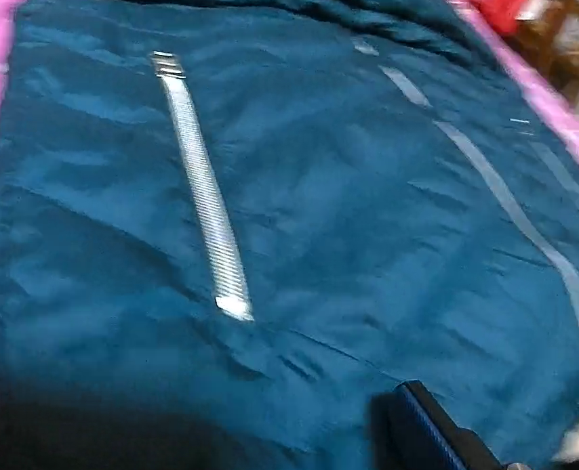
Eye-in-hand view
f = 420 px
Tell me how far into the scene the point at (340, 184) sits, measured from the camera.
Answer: Roughly 18 cm
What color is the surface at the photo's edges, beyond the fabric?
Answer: Bright pink shows at the edges beyond the fabric.
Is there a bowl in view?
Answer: No, there is no bowl in view.
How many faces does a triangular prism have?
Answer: A triangular prism has five faces.
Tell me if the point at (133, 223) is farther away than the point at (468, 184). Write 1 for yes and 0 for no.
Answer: 0
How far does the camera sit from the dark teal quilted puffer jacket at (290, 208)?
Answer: Roughly 16 cm
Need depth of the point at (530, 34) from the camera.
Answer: Roughly 120 cm
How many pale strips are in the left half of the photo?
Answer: There is one pale strip in the left half.
